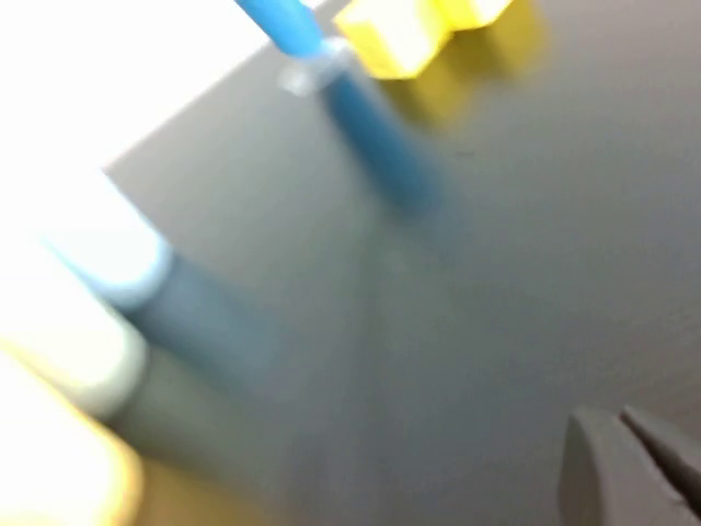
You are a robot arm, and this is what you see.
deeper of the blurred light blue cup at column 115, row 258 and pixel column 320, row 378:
The blurred light blue cup at column 115, row 258.
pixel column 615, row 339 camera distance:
164 millimetres.
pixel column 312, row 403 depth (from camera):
219 millimetres.
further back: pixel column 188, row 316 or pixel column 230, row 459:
Pixel column 188, row 316.
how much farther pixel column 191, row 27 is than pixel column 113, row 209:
218 millimetres.
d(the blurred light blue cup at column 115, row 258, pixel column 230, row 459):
157 millimetres.
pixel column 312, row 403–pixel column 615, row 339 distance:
98 millimetres.
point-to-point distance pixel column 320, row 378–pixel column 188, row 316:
107 millimetres.
